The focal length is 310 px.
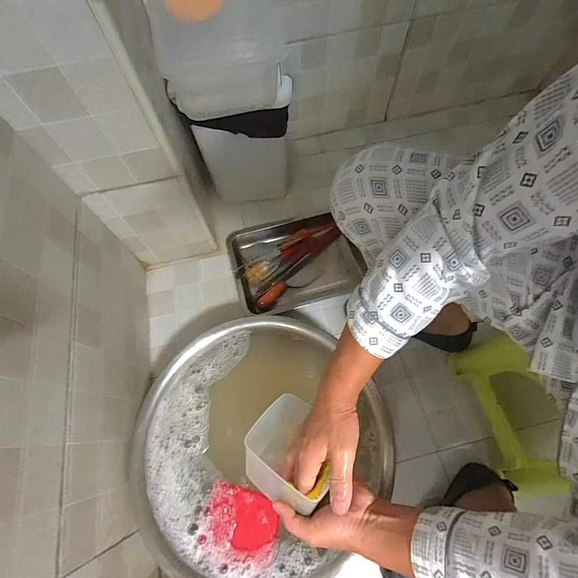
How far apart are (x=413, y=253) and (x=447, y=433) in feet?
1.804

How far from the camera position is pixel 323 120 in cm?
101.3

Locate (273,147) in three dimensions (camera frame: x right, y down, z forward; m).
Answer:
(-0.042, -0.374, 0.831)

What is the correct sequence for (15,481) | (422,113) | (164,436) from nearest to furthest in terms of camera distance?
(15,481)
(164,436)
(422,113)

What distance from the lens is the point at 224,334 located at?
2.116 ft

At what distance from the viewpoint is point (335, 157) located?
3.466ft

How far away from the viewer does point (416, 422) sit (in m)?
0.711

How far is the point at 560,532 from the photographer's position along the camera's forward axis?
0.283 meters

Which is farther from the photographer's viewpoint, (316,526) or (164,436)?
(164,436)

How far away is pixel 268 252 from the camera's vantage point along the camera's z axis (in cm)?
87.2

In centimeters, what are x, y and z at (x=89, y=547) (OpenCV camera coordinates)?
(-27.6, 35.8, 43.6)

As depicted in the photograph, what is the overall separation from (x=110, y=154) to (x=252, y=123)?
289 mm

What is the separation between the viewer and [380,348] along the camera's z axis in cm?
36.5

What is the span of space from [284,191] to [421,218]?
69.8 centimetres

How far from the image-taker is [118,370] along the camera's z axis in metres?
0.610

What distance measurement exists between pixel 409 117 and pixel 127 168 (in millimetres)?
914

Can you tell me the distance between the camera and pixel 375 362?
0.373m

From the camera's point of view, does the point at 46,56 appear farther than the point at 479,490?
No

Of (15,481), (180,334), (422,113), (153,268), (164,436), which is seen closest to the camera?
(15,481)

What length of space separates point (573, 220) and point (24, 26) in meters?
0.604

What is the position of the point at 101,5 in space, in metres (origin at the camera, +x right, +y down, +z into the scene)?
(-0.224, -0.340, 0.377)

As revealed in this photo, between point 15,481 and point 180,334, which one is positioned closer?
point 15,481

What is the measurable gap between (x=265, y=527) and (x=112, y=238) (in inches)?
26.16
